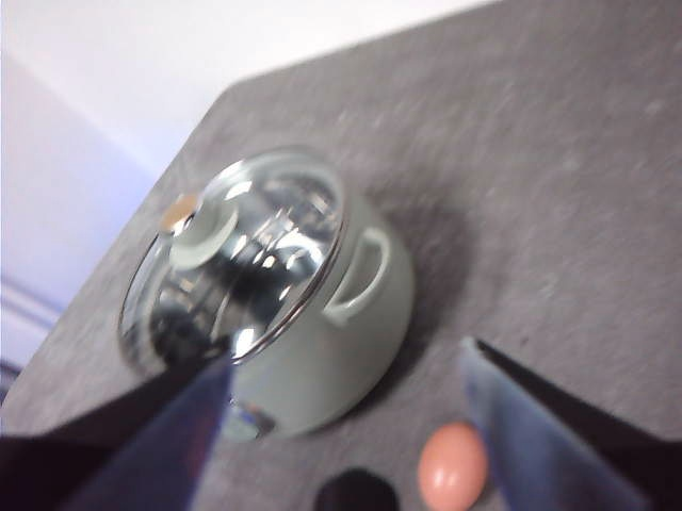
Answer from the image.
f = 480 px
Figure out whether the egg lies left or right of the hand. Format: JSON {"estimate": "right"}
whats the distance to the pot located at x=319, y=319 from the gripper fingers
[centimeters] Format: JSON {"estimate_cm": 19.8}
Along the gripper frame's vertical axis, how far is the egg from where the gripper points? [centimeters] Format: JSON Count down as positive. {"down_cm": 17.5}
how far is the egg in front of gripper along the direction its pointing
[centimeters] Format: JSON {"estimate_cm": 13.1}
